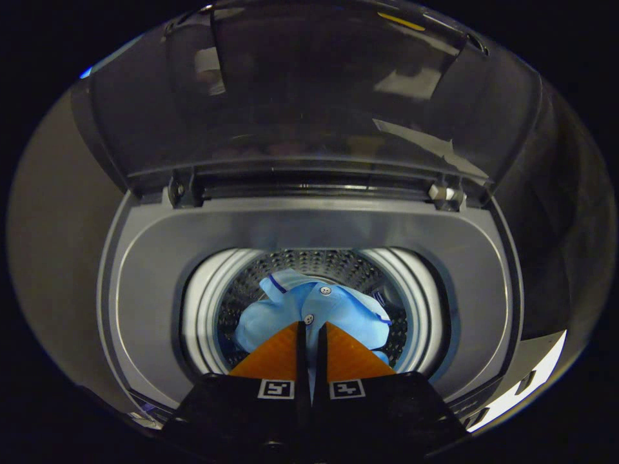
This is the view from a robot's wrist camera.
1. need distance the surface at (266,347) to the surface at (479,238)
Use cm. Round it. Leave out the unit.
22
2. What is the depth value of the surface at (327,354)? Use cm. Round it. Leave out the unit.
9
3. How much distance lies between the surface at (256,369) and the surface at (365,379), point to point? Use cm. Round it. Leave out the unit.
5
